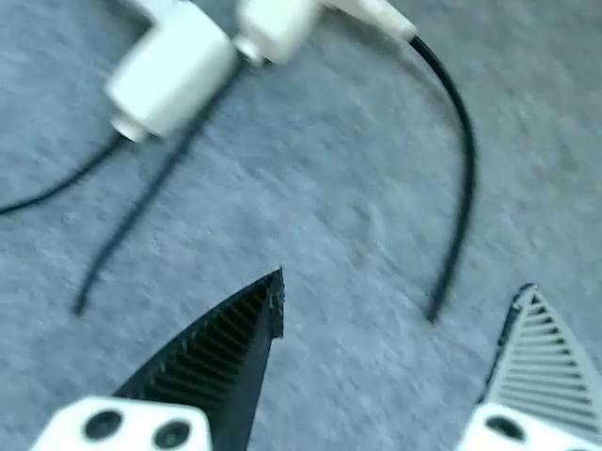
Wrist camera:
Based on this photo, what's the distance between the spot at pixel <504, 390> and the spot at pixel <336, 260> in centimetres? approximately 9.7 cm
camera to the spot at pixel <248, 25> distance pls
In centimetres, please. approximately 16.9 cm
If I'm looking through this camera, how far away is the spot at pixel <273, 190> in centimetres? approximately 17.5 cm
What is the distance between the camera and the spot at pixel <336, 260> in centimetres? approximately 17.5 cm
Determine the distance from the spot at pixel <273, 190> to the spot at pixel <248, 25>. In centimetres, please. approximately 6.5 cm
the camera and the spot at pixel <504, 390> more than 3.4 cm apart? yes
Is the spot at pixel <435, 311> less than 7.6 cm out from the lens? no
